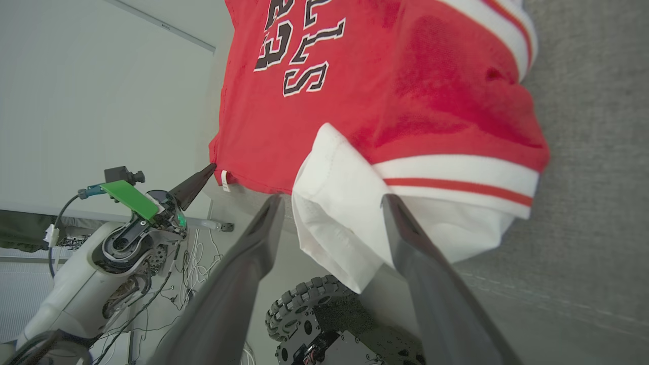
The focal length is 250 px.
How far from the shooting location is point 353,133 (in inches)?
6.37

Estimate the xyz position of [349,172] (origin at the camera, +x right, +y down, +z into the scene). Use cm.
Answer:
(1.3, -0.4, 12.5)

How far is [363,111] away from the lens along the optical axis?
0.523 feet

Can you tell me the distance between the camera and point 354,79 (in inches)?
6.70

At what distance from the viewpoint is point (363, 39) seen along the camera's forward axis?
164 millimetres

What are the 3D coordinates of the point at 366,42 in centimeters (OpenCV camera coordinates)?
(2.8, -9.0, 16.2)

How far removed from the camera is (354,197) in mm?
122

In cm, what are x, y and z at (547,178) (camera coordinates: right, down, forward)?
(8.6, 0.0, 9.4)

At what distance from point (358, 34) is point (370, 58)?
2.5 centimetres

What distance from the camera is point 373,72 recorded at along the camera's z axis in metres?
0.156

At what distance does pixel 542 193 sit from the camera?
9.5cm

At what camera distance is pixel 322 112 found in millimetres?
195

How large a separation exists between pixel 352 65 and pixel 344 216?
0.357 ft

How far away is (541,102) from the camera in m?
0.094
